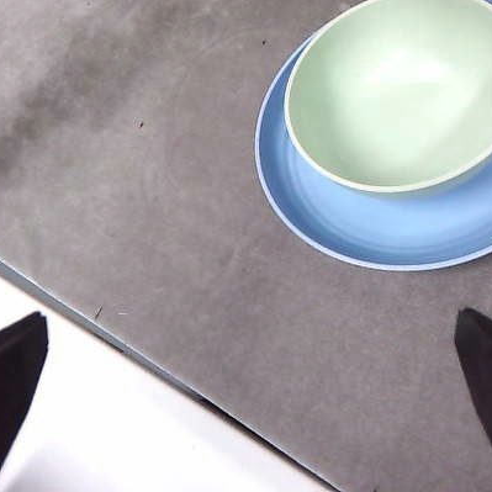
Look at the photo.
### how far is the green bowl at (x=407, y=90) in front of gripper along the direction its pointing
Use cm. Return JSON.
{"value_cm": 28.0}

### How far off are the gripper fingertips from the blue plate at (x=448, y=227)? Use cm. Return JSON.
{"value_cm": 23.8}

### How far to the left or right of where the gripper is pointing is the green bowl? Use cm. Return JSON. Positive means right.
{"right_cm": 10.7}

